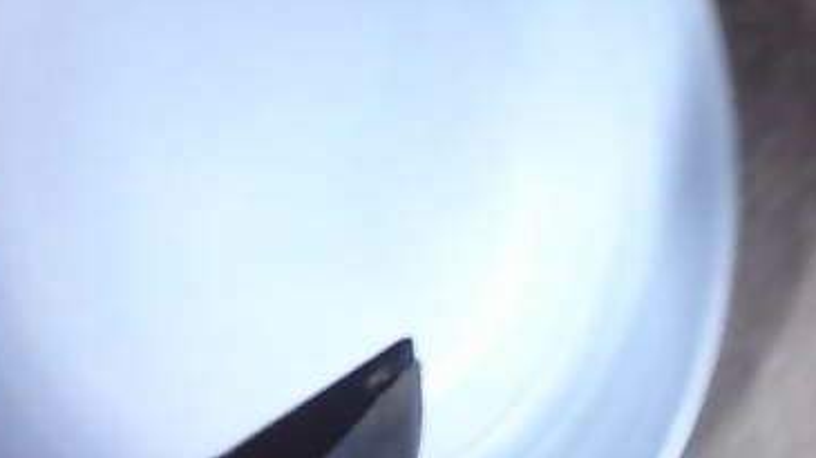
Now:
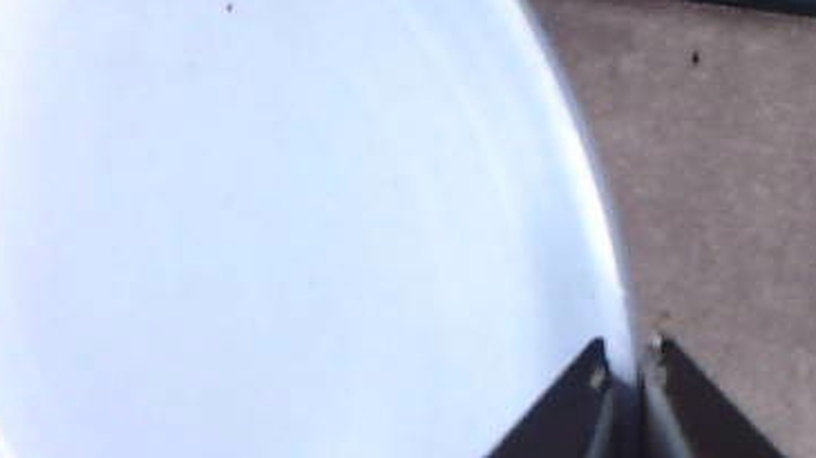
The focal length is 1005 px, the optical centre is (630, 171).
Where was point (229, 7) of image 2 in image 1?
out of view
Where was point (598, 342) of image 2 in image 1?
on the gripper
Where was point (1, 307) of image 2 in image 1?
out of view
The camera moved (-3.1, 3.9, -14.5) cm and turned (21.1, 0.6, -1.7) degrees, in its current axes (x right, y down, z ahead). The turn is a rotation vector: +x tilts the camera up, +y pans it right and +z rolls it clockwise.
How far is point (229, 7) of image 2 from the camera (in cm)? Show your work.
Match in image 1: out of view, so can't triangulate
Estimated depth ≈ 15.8 cm
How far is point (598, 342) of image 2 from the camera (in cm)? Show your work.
Match in image 1: it moves with the camera, so can't triangulate
Estimated depth ≈ 12.5 cm
